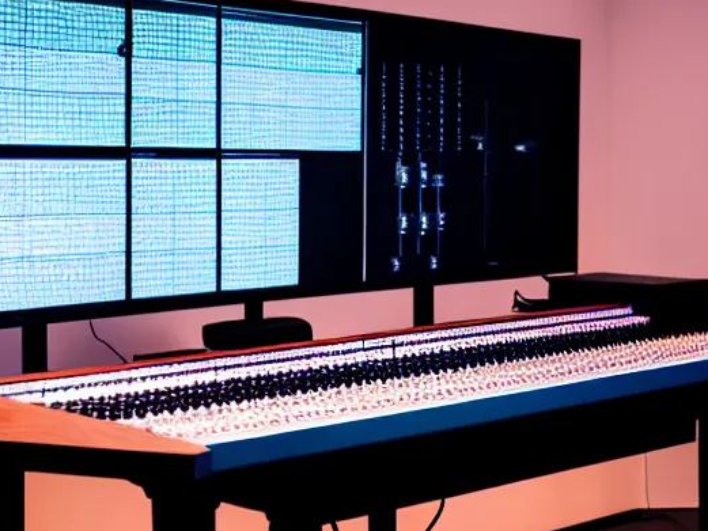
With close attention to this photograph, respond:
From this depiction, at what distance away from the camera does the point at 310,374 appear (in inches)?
63.4

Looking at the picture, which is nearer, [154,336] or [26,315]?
[26,315]

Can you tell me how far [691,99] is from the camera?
3855mm

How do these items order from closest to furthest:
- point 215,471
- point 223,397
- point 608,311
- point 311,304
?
point 215,471
point 223,397
point 608,311
point 311,304

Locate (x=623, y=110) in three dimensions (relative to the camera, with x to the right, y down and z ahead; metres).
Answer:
(0.95, -0.55, 3.90)

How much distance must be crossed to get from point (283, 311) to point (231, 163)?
0.96 meters

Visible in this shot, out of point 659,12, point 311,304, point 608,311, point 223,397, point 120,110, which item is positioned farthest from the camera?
point 659,12

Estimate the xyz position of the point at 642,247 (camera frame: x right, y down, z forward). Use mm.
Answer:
(1016, -63, 3896)

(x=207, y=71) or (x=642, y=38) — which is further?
(x=642, y=38)

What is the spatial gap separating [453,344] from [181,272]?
0.48m

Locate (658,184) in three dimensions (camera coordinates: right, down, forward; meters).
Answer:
(1.07, -0.29, 3.88)

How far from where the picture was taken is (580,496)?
377cm

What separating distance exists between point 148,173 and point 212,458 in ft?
2.46

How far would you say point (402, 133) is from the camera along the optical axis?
2203 mm

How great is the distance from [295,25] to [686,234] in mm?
2272

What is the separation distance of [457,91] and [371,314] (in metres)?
0.97

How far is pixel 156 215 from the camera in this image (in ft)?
6.00

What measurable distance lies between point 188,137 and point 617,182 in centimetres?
239

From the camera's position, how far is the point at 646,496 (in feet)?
12.9

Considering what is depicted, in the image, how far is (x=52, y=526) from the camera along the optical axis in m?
2.44

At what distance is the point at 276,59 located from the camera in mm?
2002

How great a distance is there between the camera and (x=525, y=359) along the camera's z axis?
5.96 feet

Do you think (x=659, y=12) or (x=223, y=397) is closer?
(x=223, y=397)
